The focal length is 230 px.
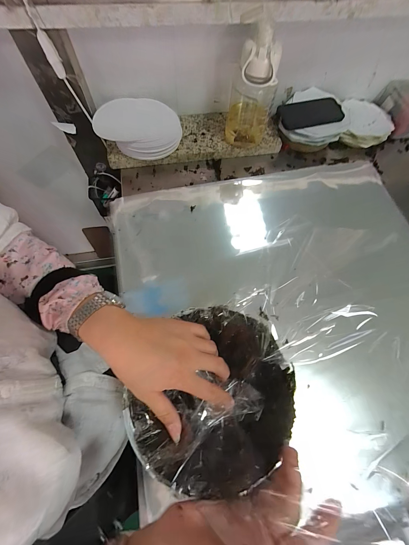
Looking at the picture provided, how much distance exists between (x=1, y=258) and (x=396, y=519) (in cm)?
58.9

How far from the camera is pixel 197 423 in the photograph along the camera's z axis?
0.275m

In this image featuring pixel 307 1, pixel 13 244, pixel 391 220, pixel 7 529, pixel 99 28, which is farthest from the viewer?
pixel 391 220

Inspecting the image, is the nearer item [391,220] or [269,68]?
[269,68]

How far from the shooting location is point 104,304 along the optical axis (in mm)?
262

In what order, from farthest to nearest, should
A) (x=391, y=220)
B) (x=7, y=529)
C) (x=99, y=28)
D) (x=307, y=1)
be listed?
(x=391, y=220) > (x=307, y=1) > (x=99, y=28) > (x=7, y=529)

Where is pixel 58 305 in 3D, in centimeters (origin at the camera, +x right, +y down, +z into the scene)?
(-15.6, 3.5, 24.7)

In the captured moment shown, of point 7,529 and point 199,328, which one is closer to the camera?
point 7,529

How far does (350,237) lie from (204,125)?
457 millimetres

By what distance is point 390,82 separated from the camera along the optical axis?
1.993 feet

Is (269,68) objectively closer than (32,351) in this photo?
No

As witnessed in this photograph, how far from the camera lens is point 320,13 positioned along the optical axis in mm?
404

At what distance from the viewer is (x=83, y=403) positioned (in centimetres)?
33.3

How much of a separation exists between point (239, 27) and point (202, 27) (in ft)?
0.214

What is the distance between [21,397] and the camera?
0.204 metres

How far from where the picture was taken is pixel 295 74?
1.749 feet

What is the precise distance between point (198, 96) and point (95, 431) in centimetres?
75.5

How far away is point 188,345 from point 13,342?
16.8 cm

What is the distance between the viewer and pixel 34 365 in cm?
22.6

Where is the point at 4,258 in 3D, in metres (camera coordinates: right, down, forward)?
(-0.221, -0.016, 0.256)

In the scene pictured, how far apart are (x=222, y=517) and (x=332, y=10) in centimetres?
74.1

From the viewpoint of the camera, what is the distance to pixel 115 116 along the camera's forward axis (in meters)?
0.493

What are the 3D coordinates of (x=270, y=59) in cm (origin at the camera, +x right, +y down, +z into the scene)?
(11.2, -36.2, 39.3)
